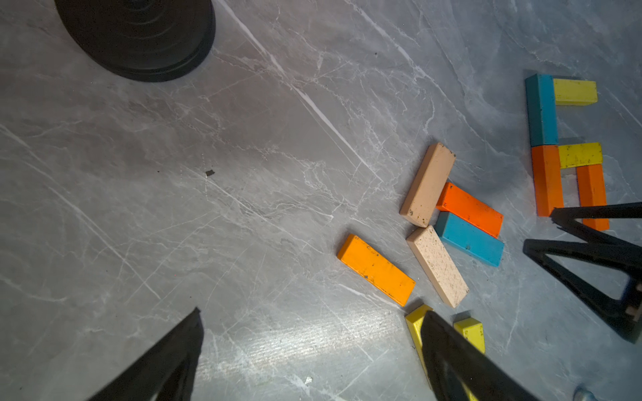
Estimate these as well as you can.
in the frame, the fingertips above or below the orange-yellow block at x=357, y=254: below
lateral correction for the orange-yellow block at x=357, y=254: 1.7 inches to the right
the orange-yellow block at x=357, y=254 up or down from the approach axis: down
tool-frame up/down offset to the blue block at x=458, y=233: 2.4 inches down
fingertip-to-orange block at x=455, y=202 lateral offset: 6.4 inches to the right
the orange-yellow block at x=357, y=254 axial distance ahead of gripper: 4.4 inches
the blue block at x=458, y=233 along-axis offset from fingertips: 5.8 inches
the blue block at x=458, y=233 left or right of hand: right
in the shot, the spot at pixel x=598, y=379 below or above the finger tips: below
